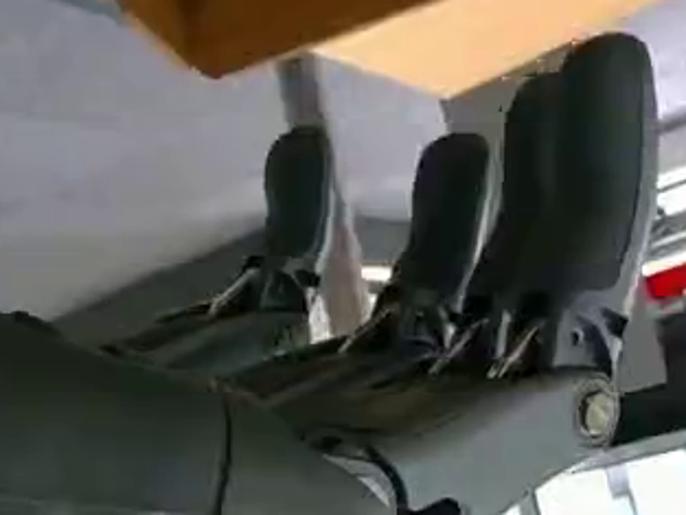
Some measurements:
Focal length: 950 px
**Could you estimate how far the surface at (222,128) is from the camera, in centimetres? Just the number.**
260.1

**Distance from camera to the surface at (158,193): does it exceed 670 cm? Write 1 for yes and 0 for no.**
0

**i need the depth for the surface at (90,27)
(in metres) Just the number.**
2.002

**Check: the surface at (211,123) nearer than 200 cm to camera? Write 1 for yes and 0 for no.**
0

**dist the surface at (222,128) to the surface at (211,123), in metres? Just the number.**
0.040

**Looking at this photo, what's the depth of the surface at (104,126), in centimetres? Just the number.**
248.0

